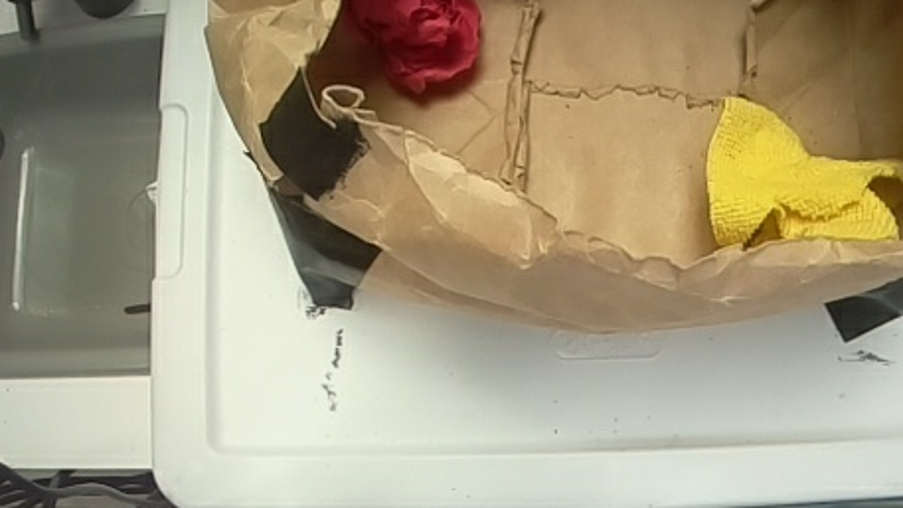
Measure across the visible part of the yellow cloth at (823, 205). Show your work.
True span ≈ 7.2 cm
Edge pixels: (705, 163), (895, 231)
Span in the image = sqrt((895 - 705)^2 + (231 - 163)^2) = 202 px
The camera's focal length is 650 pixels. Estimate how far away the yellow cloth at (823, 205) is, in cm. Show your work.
Distance = focal length * true span / span in the image = 650 * 7.2 / 202 = 23.2 cm
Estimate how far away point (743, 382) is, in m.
0.28
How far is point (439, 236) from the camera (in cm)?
16.9
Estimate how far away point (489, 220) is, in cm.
16.5
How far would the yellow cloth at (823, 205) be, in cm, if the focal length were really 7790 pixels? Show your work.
Distance = focal length * true span / span in the image = 7790 * 7.2 / 202 = 277.7 cm
